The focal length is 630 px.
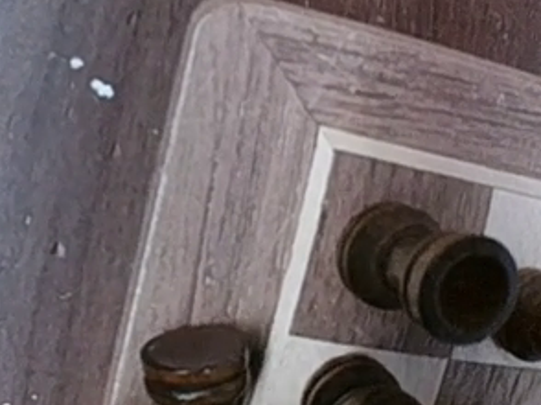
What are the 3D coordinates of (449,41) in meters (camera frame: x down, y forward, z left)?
(-0.033, 0.128, -0.039)

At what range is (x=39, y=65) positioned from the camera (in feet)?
0.37

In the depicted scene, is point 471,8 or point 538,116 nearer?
point 538,116

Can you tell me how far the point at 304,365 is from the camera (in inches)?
3.97

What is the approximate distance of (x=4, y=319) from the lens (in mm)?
115

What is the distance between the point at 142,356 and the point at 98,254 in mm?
35

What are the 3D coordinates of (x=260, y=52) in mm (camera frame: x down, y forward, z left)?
(-23, 95, 1)

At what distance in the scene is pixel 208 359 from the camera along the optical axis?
0.09 metres

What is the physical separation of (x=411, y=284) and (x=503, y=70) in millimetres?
50

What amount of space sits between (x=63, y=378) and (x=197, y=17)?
0.07m

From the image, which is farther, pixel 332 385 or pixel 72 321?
pixel 72 321

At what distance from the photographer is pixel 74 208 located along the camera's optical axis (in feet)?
0.38

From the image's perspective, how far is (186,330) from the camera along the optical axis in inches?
3.75

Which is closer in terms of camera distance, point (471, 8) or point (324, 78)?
point (324, 78)

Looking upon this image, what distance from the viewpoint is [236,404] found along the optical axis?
0.09 metres

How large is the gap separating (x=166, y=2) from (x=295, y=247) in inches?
2.14

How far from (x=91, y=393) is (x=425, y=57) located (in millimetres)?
90

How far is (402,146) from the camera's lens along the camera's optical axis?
0.10 m

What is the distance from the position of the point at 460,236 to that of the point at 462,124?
3.6 cm

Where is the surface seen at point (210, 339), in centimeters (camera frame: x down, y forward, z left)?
(2.1, 9.3, 0.9)

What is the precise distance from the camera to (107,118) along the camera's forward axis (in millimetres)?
116
